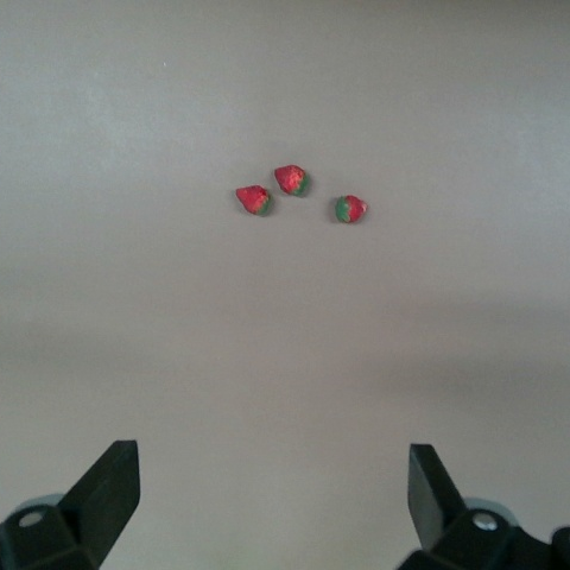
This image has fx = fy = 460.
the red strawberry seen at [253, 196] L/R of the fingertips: left
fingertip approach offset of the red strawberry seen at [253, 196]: 36.4cm
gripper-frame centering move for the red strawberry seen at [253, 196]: 4.7cm left / 11.9cm up
